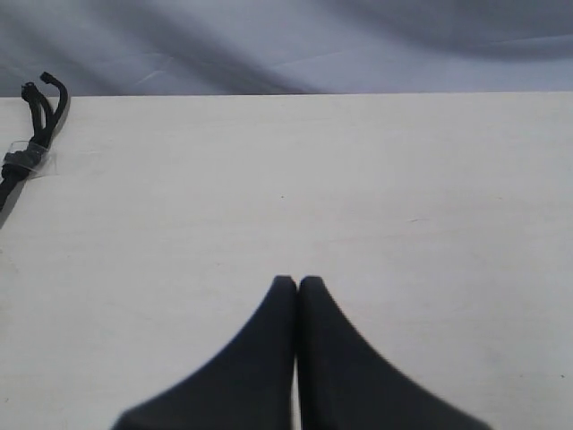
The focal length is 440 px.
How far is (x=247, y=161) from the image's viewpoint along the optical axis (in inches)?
18.97

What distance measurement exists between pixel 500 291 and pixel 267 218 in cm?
21.9

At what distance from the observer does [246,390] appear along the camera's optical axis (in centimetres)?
6.5

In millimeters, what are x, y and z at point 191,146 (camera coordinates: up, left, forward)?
(58, 106, 497)

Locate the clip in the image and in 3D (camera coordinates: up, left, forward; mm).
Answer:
(22, 159), at (41, 272, 462)

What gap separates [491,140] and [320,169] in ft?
0.643

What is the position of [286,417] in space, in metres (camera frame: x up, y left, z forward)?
(-0.029, 0.000, 0.059)

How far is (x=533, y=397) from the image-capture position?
33.4 cm

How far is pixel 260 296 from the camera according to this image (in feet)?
1.263

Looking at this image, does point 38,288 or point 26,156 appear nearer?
point 38,288

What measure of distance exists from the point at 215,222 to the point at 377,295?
0.168 meters

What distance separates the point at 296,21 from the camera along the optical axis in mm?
764

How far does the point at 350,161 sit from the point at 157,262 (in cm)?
22.5

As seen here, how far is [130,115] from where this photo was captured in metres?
0.531

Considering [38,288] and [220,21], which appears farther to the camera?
[220,21]

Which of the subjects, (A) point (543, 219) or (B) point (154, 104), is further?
(B) point (154, 104)

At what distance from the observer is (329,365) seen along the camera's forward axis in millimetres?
74

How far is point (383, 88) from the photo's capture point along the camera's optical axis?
2.812 feet
